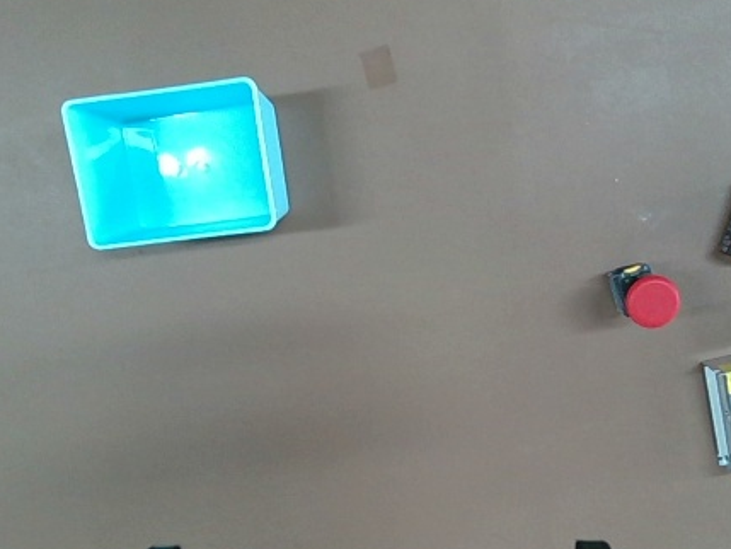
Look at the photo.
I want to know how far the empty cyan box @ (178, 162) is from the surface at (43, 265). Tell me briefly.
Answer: distance from the empty cyan box @ (178, 162) to the surface at (43, 265) is roughly 151 mm
